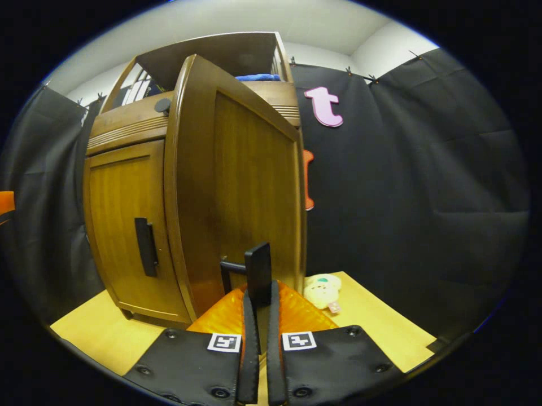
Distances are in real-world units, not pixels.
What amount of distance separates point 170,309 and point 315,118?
1.020 meters

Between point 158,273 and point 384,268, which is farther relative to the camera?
point 384,268

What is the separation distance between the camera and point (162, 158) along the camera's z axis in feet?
1.023

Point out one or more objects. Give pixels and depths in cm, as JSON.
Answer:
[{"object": "small pale plush toy", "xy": [323, 288], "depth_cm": 56.0}, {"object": "yellow floor", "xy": [381, 322], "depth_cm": 35.8}]

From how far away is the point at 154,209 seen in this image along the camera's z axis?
0.316 meters

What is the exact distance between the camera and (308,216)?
32.18 inches

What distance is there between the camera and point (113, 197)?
0.296 metres

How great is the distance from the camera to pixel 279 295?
11.0cm

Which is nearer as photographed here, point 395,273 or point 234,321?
point 234,321

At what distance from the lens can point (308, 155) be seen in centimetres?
79.3

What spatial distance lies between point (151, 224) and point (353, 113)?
41.25 inches

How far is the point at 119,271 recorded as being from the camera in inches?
12.11

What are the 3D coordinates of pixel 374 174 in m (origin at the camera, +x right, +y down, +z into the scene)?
(0.534, -0.168, 0.817)

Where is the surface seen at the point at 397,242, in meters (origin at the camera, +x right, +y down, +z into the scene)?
(0.684, 0.234, 0.779)

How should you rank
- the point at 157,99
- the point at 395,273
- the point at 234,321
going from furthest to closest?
1. the point at 395,273
2. the point at 157,99
3. the point at 234,321

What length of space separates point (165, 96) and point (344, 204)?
847mm

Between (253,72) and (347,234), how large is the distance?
100.4cm

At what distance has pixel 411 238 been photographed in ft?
2.272
